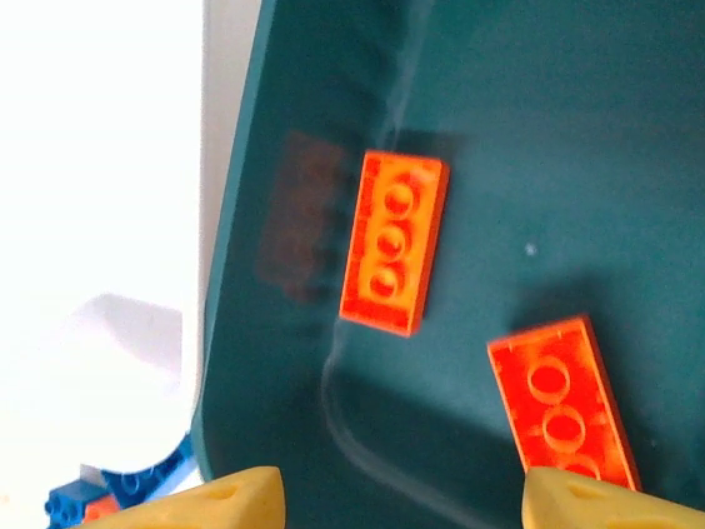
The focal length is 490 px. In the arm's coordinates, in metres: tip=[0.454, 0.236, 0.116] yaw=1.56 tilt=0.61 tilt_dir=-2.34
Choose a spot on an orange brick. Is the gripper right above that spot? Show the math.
Orange brick: at (563, 400)
Where the gripper would land: (506, 403)
Offset right in the picture ≈ 0.018 m
Offset up in the picture ≈ 0.002 m
Picture right, in the arm's axes = (cos(yaw), sin(yaw)) = (cos(1.56), sin(1.56)) = (0.011, 1.000)
Picture up, in the arm's axes = (-sin(yaw), cos(yaw)) = (-1.000, 0.011)
Move = offset right × picture right + offset up × picture up = 0.018 × (0.011, 1.000) + 0.002 × (-1.000, 0.011) = (-0.002, 0.018) m
New position = tip + move = (0.454, 0.236) + (-0.002, 0.018) = (0.452, 0.254) m
Length of the move = √((-0.002)² + 0.018²) = 0.018 m
Lined up (within 0.02 m)? 0.018 < 0.02, so yes
